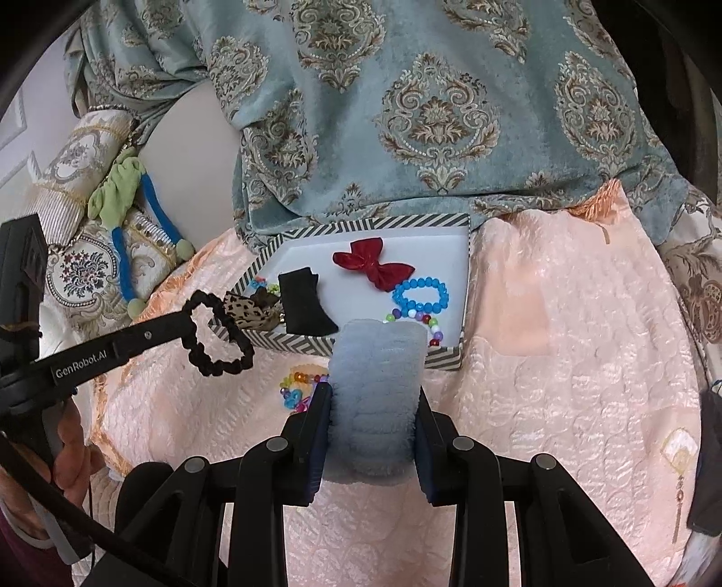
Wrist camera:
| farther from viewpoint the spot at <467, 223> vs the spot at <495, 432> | the spot at <467, 223> |
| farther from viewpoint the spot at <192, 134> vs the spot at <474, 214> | the spot at <192, 134> |
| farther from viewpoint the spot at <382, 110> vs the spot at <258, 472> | the spot at <382, 110> |
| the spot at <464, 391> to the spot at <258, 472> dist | 177 mm |
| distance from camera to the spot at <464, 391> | 202 mm |
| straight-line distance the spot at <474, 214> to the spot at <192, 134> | 731 mm |
